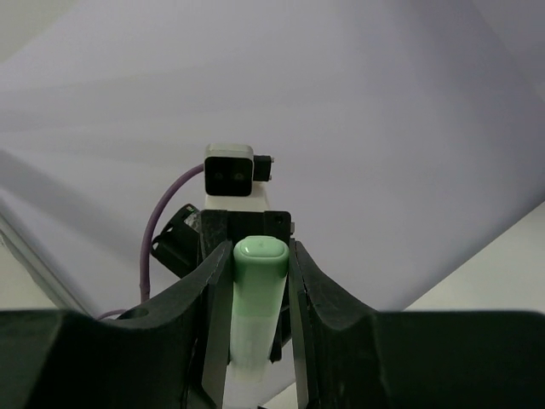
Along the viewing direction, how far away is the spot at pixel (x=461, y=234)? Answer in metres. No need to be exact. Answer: 0.72 metres
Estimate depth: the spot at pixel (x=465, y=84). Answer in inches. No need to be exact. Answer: 26 inches
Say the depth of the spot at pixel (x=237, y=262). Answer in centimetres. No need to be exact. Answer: 14 centimetres
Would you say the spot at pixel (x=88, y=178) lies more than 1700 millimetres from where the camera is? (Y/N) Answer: N
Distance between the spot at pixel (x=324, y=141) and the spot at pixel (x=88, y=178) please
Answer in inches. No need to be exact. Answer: 19 inches
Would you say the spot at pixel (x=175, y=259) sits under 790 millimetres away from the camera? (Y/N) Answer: Y
